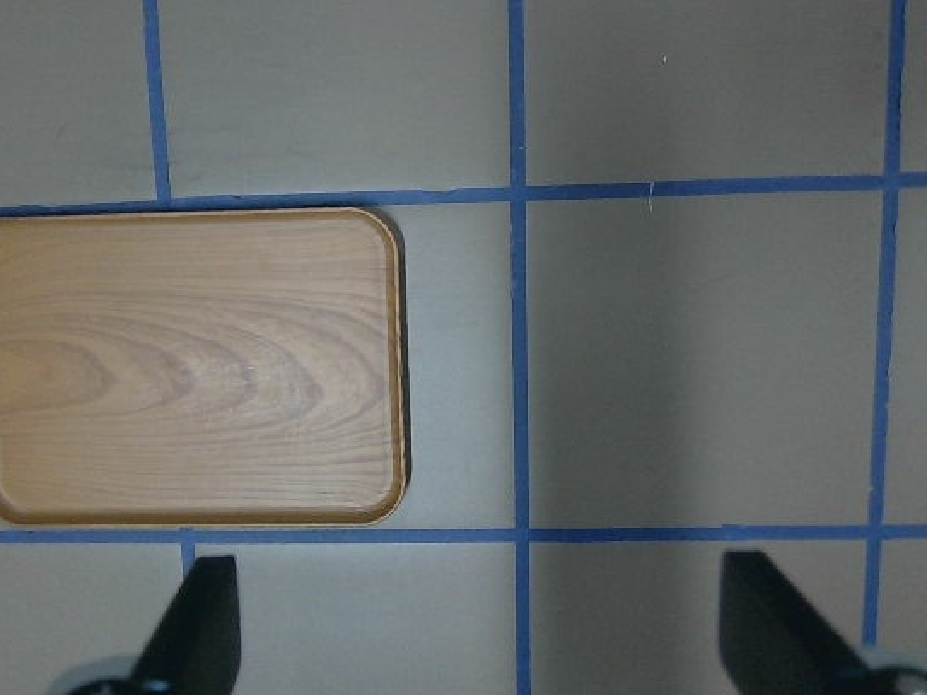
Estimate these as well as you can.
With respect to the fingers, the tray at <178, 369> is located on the left.
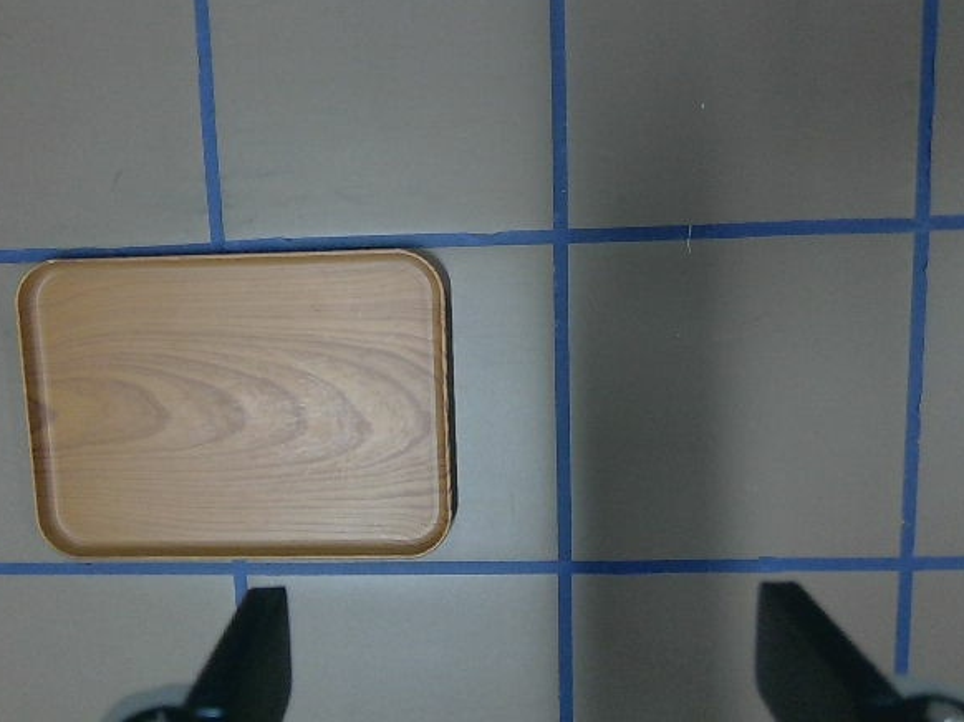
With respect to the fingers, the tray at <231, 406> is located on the left.
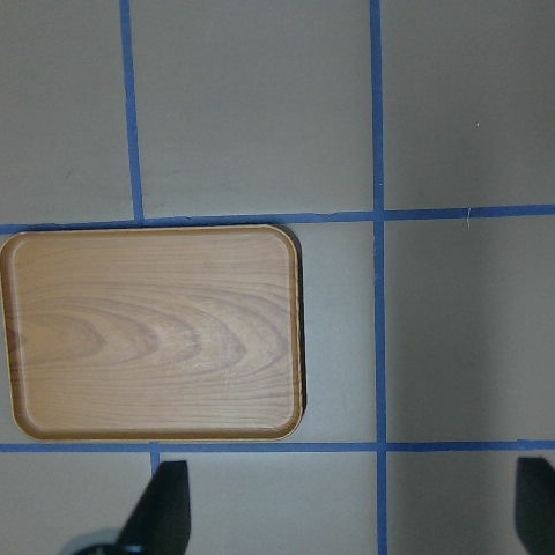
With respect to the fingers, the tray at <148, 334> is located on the left.
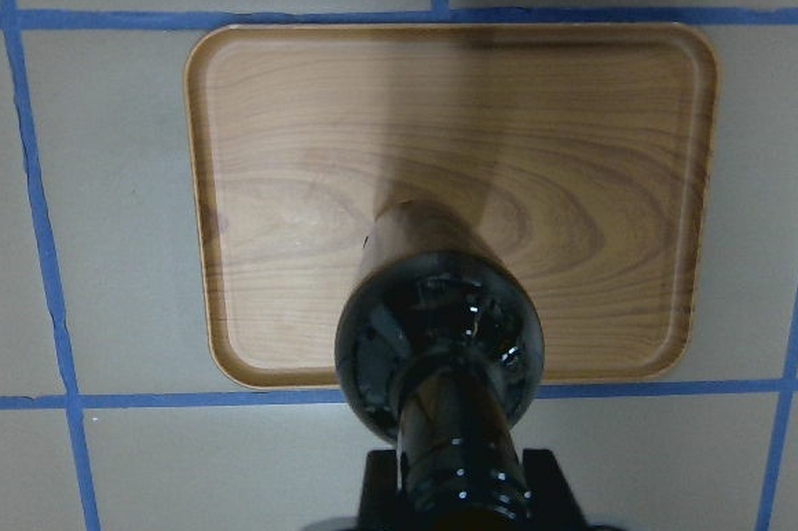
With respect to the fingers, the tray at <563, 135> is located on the right.
